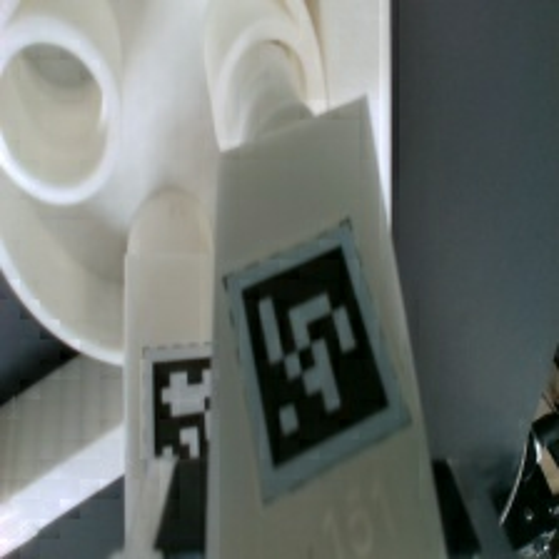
Find the depth of the point at (173, 345). No need to be exact. Tell me briefly.
0.12 m, roughly.
Which of these two is further from the camera: the point at (153, 255), the point at (492, 290)? Tell me briefly.
Looks like the point at (492, 290).
From the point at (36, 131), how far is the point at (13, 313)? No need to be exact. Tell me briefly.
Estimated: 0.07 m.
How far from the camera would you say the point at (36, 131) is? No need to be exact. Tell me briefly.
Looks like 0.11 m.
What's the camera's distance to the point at (13, 313)? No need to be exact. Tell me briefly.
0.16 m from the camera.
